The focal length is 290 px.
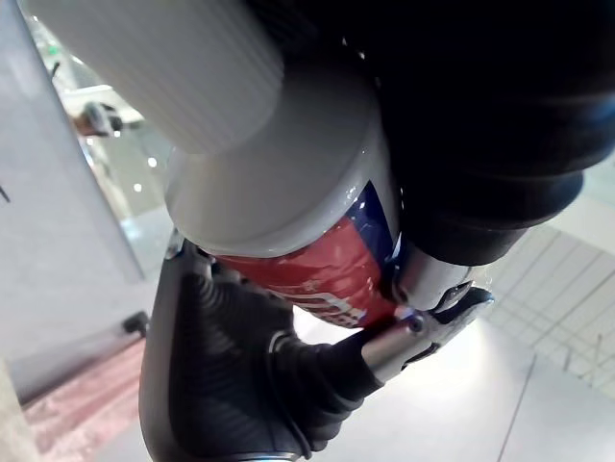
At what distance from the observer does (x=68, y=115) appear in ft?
1.574

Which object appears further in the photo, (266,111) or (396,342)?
(396,342)

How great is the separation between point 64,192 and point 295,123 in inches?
24.71

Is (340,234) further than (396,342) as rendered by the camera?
No

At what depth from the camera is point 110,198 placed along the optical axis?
58.2cm

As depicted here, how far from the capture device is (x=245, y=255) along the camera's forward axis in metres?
0.072

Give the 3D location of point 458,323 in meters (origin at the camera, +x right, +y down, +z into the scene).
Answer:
(0.067, 0.039, 0.135)

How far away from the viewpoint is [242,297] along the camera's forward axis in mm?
148

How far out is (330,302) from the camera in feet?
0.335

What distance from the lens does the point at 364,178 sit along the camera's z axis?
0.067 metres

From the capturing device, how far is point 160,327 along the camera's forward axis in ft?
0.402

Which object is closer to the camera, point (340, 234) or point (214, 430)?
point (340, 234)

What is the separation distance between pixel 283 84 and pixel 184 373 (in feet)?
0.357

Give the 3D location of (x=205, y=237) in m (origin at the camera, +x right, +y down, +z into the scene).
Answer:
(-0.027, -0.001, 0.072)

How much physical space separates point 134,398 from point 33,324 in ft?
1.029

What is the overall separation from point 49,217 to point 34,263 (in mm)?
87

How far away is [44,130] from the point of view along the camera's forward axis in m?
0.462

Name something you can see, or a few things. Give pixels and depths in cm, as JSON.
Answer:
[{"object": "white cap", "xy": [192, 58], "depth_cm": 4.6}]
